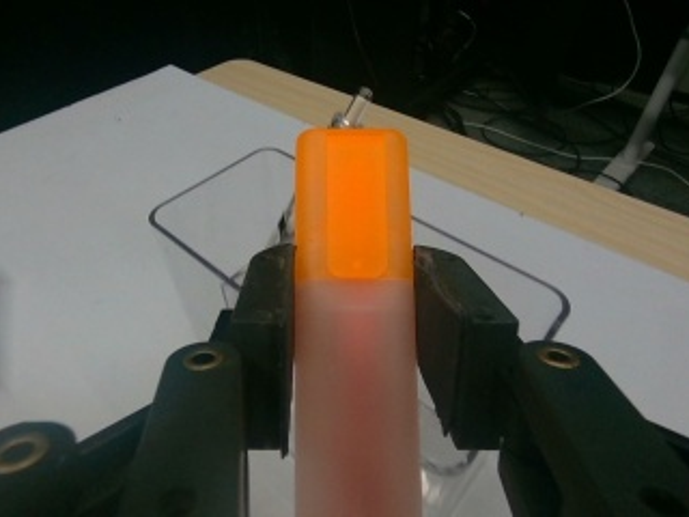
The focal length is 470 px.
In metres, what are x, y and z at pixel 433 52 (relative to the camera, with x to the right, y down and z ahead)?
(0.320, -0.742, 1.706)

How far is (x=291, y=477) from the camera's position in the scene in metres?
0.198

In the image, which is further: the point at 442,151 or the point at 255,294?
the point at 442,151

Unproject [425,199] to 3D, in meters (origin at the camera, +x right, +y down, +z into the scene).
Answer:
(0.056, -0.042, 0.333)

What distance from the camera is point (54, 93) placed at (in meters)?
0.644

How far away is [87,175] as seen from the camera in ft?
1.162

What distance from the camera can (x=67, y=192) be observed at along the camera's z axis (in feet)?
1.108

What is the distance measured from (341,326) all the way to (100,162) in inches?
13.84

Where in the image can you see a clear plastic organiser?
[214,222]

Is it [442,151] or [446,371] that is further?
[442,151]

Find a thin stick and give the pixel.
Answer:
(354, 110)

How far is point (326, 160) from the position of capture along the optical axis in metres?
0.102

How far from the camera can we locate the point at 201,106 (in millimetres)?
433

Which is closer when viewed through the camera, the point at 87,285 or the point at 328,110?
the point at 87,285

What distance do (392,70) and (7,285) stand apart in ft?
4.257

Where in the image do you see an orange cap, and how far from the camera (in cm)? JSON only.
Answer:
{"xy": [354, 205], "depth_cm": 9.8}

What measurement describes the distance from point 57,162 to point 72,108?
0.318ft

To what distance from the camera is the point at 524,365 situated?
70mm

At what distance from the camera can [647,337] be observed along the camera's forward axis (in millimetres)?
253

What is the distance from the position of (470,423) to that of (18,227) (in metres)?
0.342
